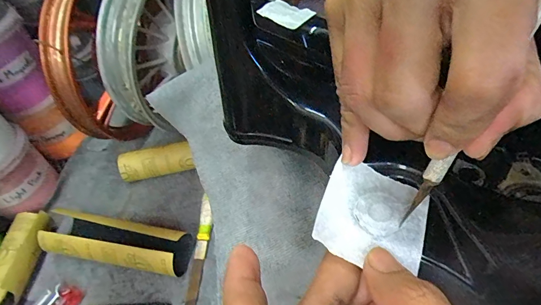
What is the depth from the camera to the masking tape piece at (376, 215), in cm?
17.2
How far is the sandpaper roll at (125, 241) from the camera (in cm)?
70.2
